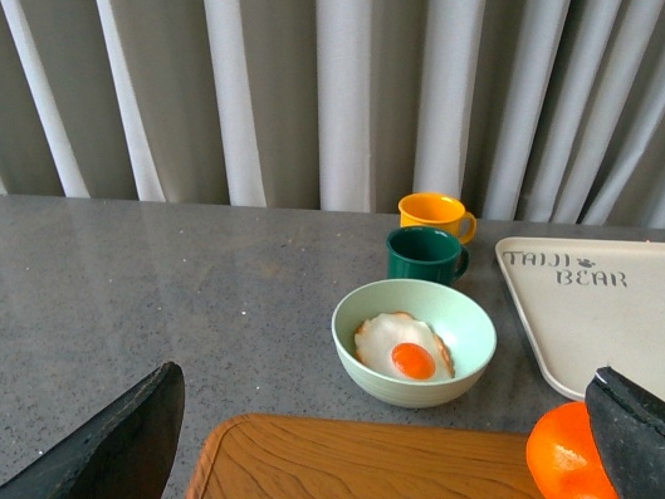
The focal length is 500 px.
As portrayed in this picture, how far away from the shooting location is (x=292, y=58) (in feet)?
2.071

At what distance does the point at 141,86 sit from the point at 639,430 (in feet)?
2.117

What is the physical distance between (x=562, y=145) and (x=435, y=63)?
18.9cm

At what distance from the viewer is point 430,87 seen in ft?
2.001

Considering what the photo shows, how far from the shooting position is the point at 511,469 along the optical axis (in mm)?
331

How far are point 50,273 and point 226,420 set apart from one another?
327 millimetres

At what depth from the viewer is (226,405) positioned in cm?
39.2

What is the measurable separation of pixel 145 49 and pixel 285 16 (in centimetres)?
17.1

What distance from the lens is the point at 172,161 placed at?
2.257ft

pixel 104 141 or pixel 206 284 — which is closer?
pixel 206 284

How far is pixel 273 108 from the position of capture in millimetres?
643

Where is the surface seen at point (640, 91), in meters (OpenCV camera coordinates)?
(0.365, -0.187, 0.596)

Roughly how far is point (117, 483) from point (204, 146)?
676 millimetres

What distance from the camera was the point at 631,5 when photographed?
53.1 centimetres

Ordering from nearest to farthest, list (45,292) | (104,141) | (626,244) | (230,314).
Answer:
(230,314)
(45,292)
(626,244)
(104,141)

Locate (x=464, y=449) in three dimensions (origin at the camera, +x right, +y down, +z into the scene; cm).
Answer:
(9.3, 14.1, 34.4)

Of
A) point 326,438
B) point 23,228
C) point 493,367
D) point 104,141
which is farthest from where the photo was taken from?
point 104,141

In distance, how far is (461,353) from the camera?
1.374ft

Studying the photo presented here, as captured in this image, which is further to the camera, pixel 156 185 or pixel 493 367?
pixel 156 185

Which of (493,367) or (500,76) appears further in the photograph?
(500,76)

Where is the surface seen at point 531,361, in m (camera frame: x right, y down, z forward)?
(0.177, 0.100, 0.441)

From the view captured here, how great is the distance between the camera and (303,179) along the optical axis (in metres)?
0.722

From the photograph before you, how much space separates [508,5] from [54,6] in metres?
0.531
